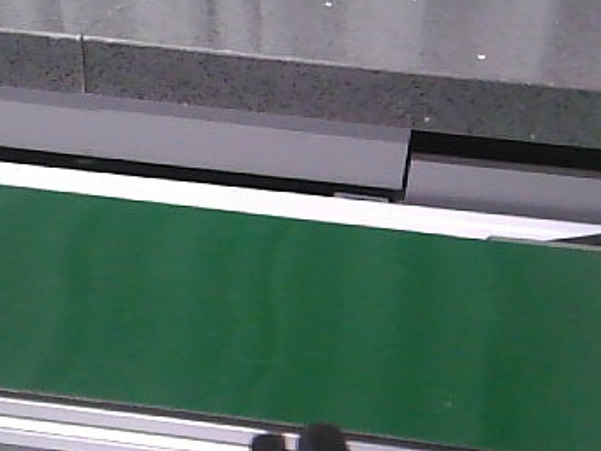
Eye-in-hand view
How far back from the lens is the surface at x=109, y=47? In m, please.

From the viewpoint of this photo, the surface at x=109, y=47 is 0.556m away.

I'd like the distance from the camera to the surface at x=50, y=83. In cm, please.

The camera is separated from the surface at x=50, y=83 by 57.0cm.

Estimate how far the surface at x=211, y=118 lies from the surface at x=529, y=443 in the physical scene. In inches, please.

The vector from the surface at x=529, y=443 to the surface at x=211, y=118 has a length of 14.5in.

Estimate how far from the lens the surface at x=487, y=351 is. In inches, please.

The camera is separated from the surface at x=487, y=351 by 12.7in.

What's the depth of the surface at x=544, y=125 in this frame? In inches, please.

Measured from the camera, the surface at x=544, y=125 is 21.8in away.

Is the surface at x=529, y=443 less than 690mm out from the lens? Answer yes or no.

yes

